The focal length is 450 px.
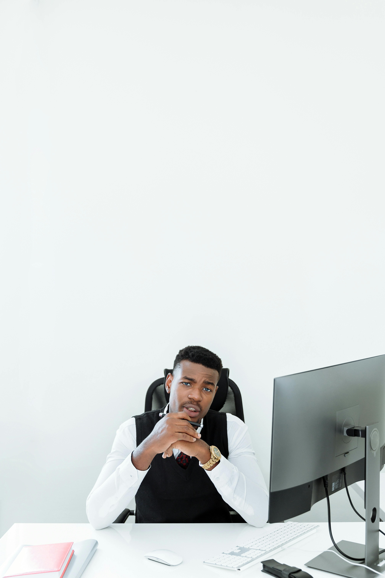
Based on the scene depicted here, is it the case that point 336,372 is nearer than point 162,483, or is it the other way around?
point 336,372

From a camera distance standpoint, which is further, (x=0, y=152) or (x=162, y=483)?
(x=0, y=152)

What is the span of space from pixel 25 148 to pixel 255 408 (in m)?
1.85

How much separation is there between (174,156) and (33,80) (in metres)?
0.85

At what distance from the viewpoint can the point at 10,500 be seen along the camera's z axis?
2.31m

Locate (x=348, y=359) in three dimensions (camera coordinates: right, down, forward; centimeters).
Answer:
(84, 38, 242)

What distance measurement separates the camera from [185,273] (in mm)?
2400

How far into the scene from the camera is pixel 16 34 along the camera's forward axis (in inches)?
93.3

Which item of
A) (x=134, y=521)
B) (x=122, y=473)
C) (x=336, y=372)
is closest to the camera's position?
(x=336, y=372)

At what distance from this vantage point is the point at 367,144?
2455 millimetres

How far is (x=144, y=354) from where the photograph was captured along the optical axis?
7.75ft

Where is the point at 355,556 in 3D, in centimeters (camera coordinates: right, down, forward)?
(44, 72, 119)

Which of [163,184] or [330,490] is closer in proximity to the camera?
[330,490]

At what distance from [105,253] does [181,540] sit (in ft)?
4.90

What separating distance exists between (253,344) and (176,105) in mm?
1363

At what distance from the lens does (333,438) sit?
118 centimetres

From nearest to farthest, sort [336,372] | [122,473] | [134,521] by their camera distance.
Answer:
[336,372] → [122,473] → [134,521]

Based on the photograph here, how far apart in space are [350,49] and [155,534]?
2528 millimetres

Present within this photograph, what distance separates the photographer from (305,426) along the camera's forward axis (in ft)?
3.64

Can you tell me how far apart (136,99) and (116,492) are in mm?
1952

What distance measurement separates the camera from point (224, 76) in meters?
2.44

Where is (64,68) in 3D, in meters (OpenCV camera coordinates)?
(-0.69, -1.19, 2.41)

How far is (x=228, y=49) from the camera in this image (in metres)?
2.44
